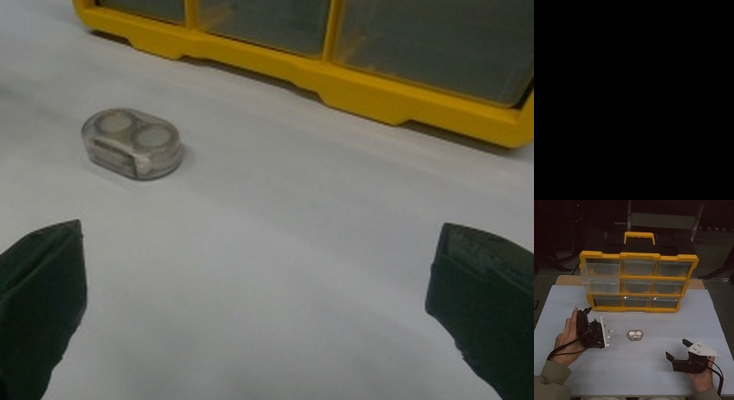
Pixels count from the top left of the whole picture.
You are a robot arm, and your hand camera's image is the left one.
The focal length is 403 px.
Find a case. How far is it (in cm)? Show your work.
Position in the image: (132, 140)
Endpoints: (84, 126), (180, 160)
Size in pixels = √((180 - 84)² + (160 - 126)²) = 102 px
Physical size ≈ 6.4 cm
Depth = focal length · physical size / size in pixels = 403 · 6.4 / 102 = 25.3 cm
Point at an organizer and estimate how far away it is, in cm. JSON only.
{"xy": [381, 94], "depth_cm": 25.8}
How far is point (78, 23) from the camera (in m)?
0.43
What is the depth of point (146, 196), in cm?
22.6
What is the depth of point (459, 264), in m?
0.08
